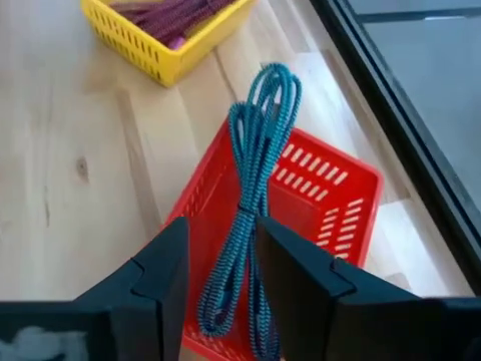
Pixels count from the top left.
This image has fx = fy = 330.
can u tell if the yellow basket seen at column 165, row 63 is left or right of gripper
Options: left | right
left
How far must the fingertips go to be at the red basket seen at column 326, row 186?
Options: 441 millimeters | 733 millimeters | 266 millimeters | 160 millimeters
160 millimeters
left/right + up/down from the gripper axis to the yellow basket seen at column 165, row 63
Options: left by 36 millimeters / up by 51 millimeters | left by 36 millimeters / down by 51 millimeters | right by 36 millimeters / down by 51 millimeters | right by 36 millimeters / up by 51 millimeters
left by 36 millimeters / up by 51 millimeters
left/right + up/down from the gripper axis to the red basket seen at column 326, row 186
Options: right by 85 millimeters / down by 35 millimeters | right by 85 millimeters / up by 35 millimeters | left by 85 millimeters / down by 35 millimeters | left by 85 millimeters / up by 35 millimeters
right by 85 millimeters / down by 35 millimeters
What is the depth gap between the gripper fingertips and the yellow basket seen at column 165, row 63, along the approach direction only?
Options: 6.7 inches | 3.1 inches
6.7 inches
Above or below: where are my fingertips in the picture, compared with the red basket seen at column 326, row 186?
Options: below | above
below
